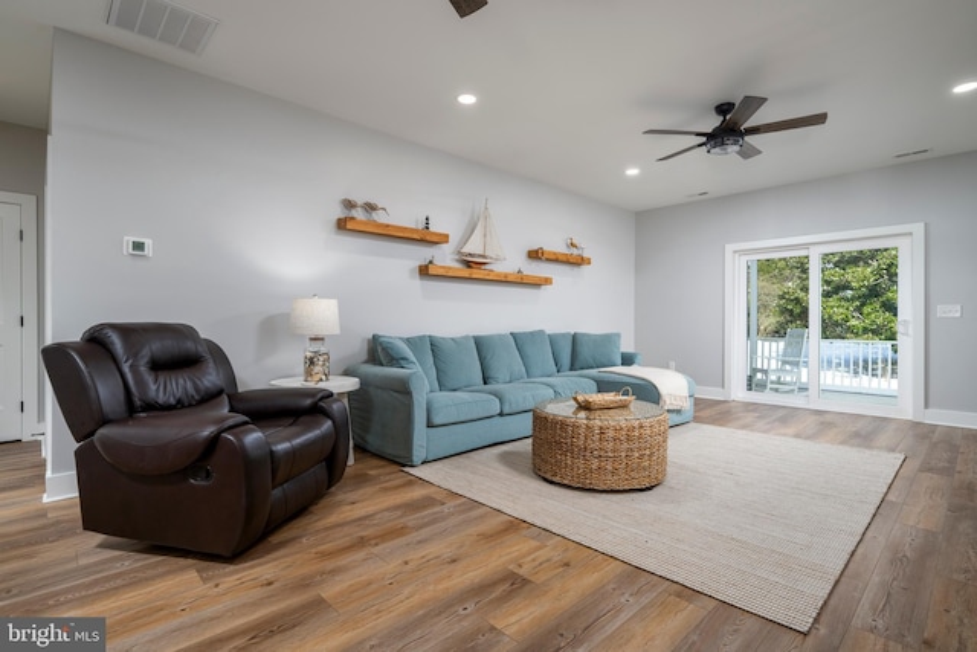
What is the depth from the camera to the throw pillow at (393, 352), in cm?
372.5
